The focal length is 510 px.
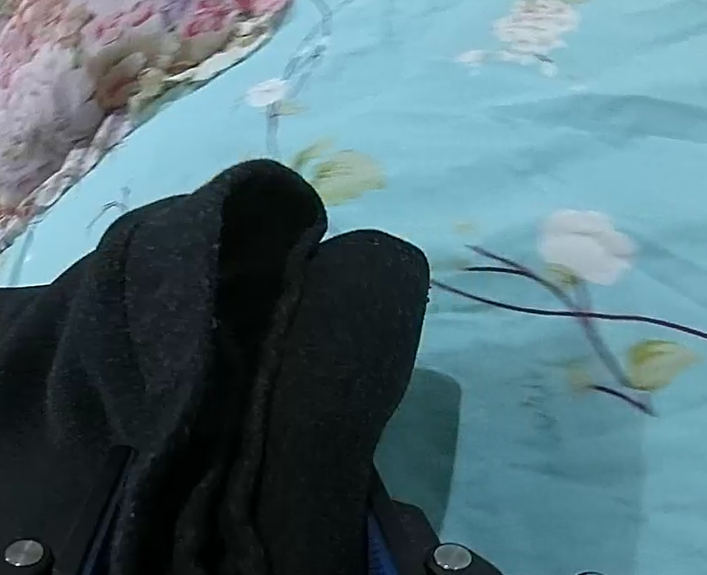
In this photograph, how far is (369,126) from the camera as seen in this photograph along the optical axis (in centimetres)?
24.6

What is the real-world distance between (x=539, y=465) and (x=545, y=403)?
0.02m

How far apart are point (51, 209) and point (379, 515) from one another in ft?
1.59

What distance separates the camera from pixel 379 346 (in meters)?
0.11

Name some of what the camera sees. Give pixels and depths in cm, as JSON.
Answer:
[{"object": "pants", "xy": [209, 362], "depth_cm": 8.8}]

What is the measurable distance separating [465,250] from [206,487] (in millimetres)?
125

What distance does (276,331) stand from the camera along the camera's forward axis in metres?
0.10

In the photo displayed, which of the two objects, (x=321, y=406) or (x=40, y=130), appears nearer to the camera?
(x=321, y=406)

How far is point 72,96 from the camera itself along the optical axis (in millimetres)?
416

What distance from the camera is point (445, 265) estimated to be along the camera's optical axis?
179mm

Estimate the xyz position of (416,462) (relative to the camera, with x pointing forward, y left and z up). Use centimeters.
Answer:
(14.5, -2.0, -5.1)

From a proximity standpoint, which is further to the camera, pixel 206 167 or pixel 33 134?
pixel 33 134

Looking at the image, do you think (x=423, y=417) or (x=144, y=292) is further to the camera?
(x=423, y=417)

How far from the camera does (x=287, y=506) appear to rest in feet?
0.28

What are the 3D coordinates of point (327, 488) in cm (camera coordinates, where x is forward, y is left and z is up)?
(9.0, 0.4, -3.7)

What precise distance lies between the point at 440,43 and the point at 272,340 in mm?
218

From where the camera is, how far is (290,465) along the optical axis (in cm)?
9.1

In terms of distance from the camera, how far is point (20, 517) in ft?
0.37
